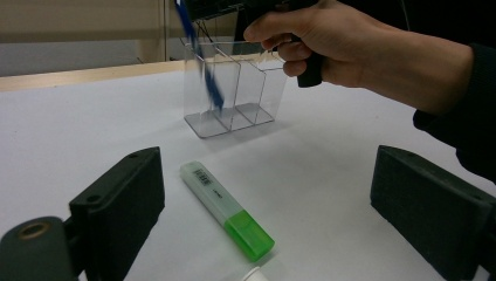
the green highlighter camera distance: 208 millimetres
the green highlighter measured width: 23 millimetres
